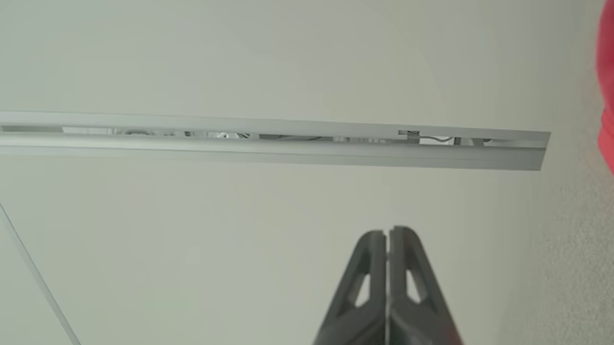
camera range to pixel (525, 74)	0.682 metres.
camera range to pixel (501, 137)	0.745 metres.
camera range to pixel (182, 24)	0.743 metres.
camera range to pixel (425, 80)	0.718 metres.
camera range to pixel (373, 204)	0.851 metres.
